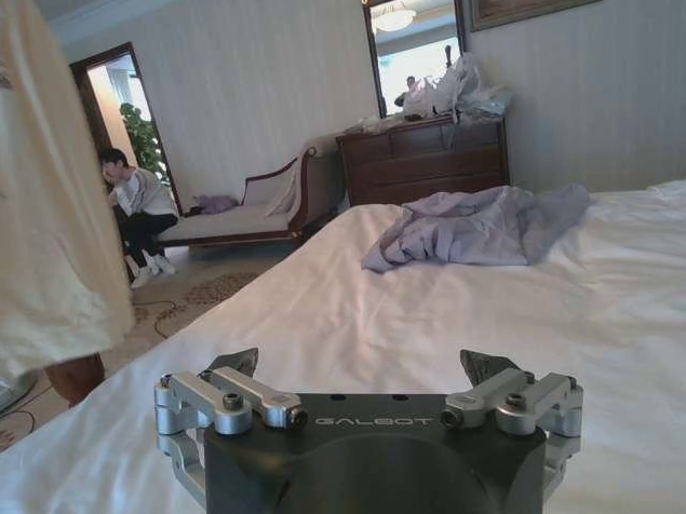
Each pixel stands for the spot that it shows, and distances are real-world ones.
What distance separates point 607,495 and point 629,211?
0.985m

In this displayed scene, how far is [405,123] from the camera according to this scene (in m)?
2.904

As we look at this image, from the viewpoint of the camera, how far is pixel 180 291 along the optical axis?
10.541ft

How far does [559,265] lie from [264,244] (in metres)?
3.361

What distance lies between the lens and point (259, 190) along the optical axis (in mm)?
3942

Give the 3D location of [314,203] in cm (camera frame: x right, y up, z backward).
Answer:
(-21.1, 40.3, -319.3)

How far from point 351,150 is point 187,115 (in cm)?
195.2

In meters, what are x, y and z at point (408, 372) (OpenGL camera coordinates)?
(0.093, -0.162, -0.596)

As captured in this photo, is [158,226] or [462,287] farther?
[158,226]

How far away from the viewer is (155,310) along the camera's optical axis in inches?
114.42

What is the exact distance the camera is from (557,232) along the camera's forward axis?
39.26 inches

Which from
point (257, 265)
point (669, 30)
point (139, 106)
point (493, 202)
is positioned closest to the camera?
point (493, 202)

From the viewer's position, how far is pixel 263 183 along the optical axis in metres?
3.910

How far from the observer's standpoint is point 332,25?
329.0 cm

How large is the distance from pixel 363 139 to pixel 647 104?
6.079 ft

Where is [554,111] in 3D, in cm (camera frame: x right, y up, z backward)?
(147.5, 101.4, -294.5)

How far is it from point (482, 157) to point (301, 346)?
2419mm

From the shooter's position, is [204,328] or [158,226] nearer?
[204,328]

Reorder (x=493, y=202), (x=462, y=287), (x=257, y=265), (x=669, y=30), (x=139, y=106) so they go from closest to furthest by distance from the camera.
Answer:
(x=462, y=287) → (x=493, y=202) → (x=669, y=30) → (x=257, y=265) → (x=139, y=106)

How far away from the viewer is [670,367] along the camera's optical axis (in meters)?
0.500

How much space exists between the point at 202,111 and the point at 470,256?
12.220 ft

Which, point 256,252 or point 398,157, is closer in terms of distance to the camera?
point 398,157

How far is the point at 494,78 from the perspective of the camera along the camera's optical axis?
118.44 inches
